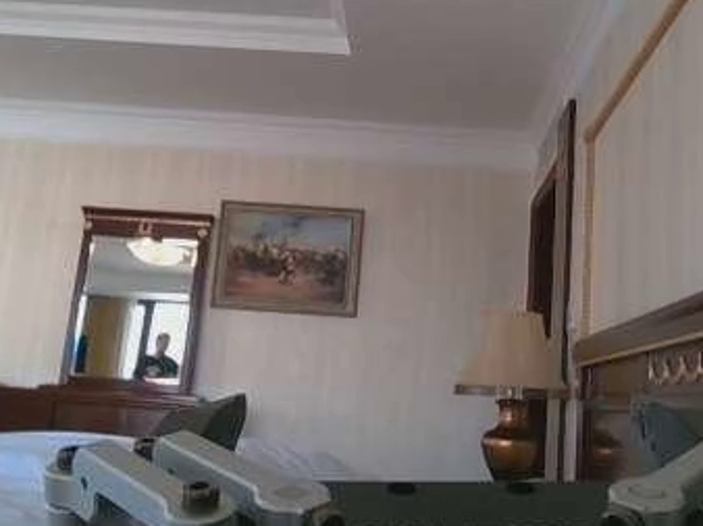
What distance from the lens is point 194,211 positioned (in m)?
4.62

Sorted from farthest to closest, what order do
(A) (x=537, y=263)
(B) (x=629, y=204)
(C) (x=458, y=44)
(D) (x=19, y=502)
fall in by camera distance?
(A) (x=537, y=263) > (C) (x=458, y=44) > (B) (x=629, y=204) > (D) (x=19, y=502)

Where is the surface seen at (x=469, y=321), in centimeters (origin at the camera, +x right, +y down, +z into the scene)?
(63.2, 30.8, 435.8)

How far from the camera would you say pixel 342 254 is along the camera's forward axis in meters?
4.50

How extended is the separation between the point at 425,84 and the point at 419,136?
0.65 metres

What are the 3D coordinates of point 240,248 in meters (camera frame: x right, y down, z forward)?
(-0.607, -0.086, 4.549)

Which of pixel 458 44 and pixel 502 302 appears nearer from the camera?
pixel 458 44

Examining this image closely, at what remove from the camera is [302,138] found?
4.64m

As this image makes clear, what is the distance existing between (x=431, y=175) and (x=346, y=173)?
479 mm

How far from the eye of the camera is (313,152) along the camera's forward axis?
461.9 centimetres

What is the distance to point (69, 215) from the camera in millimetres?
4663

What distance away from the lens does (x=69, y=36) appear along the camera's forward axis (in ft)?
12.38

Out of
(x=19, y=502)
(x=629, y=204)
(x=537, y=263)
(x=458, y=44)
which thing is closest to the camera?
(x=19, y=502)

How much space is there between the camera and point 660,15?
6.909 feet

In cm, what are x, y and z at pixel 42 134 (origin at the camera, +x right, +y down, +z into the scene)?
(-176.8, -74.7, 475.6)

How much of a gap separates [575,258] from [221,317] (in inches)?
82.85

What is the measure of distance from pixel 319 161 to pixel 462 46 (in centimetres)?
132.6

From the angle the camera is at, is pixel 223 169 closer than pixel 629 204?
No

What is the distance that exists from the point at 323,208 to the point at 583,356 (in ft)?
7.52

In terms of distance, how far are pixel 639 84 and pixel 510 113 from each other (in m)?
1.97

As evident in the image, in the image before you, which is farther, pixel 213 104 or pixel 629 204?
pixel 213 104

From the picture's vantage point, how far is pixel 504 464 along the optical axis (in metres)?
2.98

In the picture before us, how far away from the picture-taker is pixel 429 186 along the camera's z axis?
14.893ft
